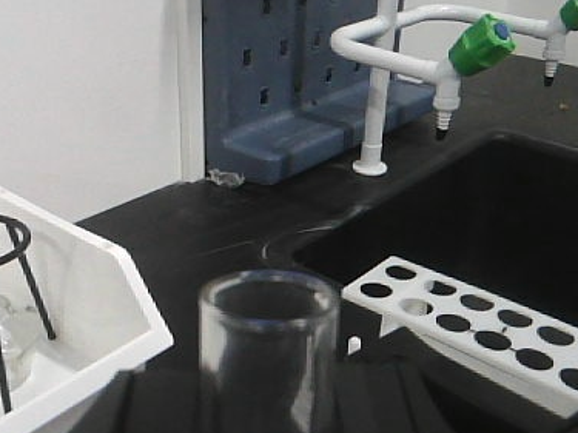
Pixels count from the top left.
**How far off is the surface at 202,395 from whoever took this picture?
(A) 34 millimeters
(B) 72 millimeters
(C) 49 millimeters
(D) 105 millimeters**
(D) 105 millimeters

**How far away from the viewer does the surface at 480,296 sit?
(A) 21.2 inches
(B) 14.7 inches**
(A) 21.2 inches

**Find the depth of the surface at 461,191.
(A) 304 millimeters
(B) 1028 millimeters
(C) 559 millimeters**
(B) 1028 millimeters

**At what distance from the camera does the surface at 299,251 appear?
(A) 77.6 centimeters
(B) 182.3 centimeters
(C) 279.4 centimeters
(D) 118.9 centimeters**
(A) 77.6 centimeters

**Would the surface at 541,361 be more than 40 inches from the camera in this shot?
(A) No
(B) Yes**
(A) No

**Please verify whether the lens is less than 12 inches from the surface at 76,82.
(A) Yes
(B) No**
(B) No

